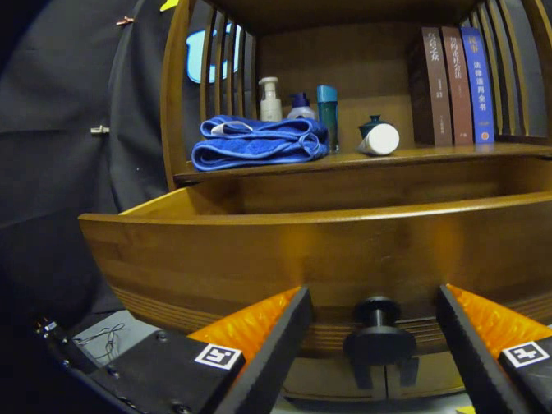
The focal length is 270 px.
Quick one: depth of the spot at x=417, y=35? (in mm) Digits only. 360
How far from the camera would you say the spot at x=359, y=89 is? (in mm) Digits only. 551
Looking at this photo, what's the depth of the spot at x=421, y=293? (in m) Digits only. 0.14
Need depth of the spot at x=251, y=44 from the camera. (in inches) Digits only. 23
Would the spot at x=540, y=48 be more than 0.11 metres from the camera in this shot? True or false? True.
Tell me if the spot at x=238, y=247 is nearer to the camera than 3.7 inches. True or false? False.
